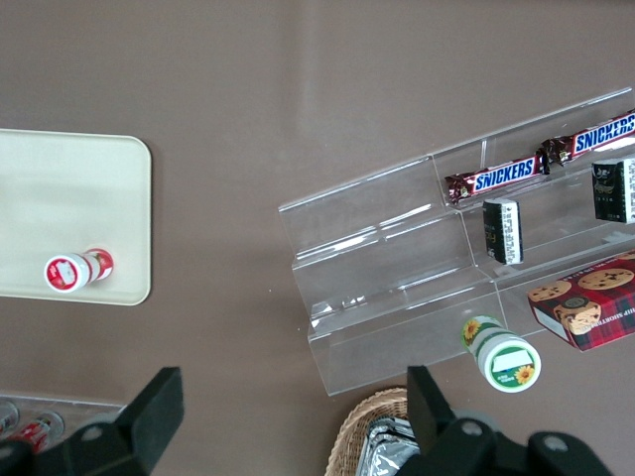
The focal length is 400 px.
Q1. I need to know which of point [263, 252] and point [460, 314] is farther from the camera.
A1. point [263, 252]

Q2. How far into the scene is point [192, 235], counting from the camera? No need to be exact.
A2. 60 centimetres

Q3. Please tell me the depth of point [480, 102] as seen from the camera. No need to be exact.
A3. 56 centimetres

Q4. how far is it point [323, 405] to point [348, 416]
No need to be exact.
A4. 5 centimetres

Q5. Point [440, 164] — depth? No need to be exact.
A5. 57 centimetres

